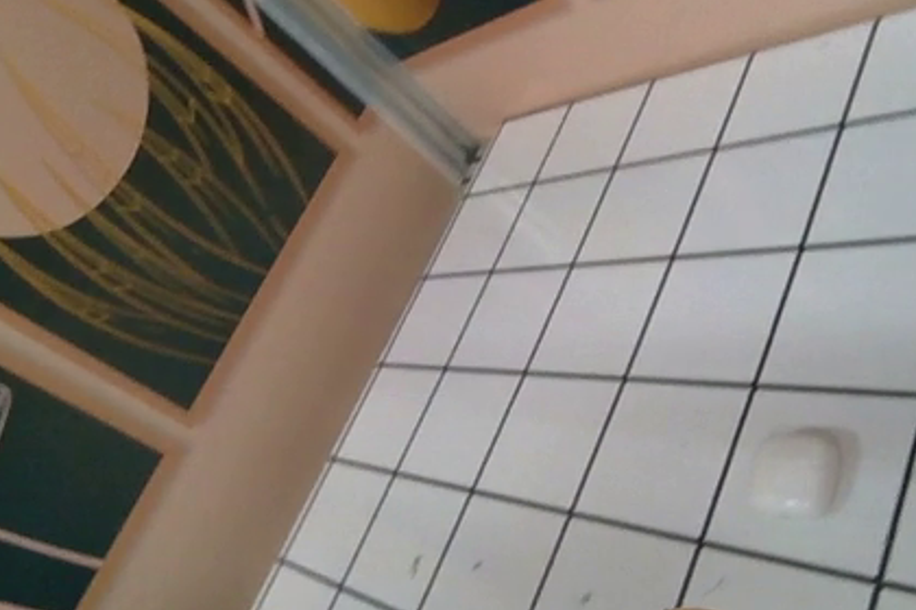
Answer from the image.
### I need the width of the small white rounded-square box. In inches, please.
1.9 inches.

